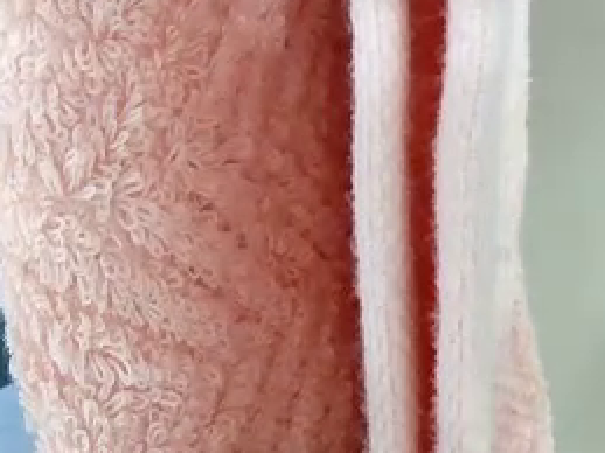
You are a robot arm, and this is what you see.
Prompt: Say the depth of the surface at (540, 311). Measure in centimeters. Digits only.
Response: 49.1

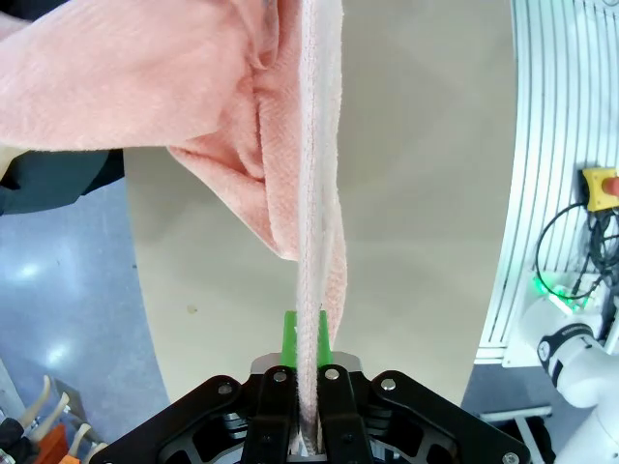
Prompt: Say the depth of the surface at (515, 334). Measure in centimeters. Digits only.
Response: 66.4

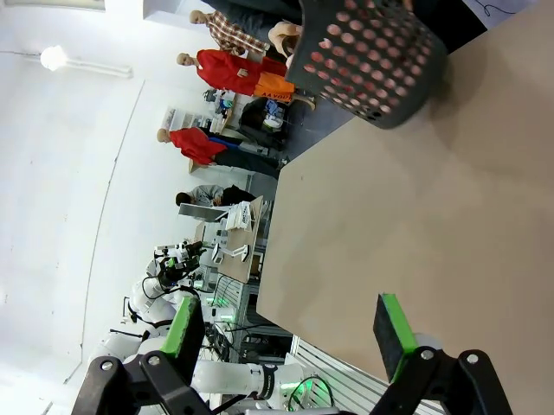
Prompt: Say the depth of the surface at (99, 53). Measure in centimeters. Digits only.
Response: 362.9

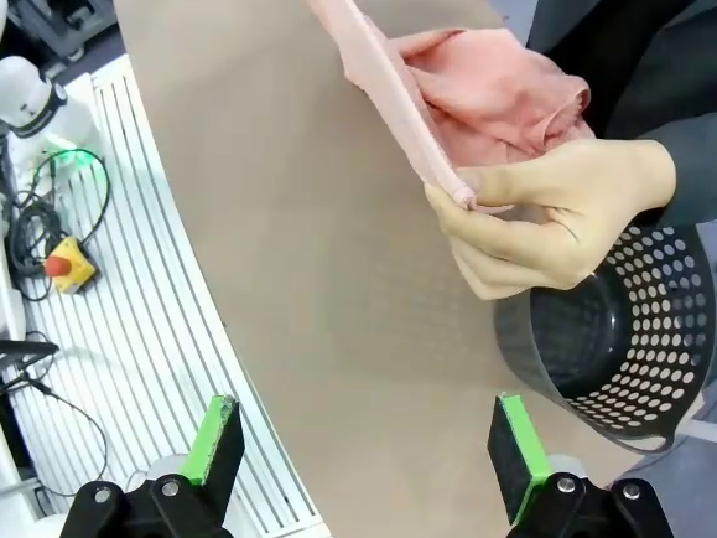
Prompt: Say the depth of the surface at (348, 115). Measure in centimeters. Digits only.
Response: 62.3

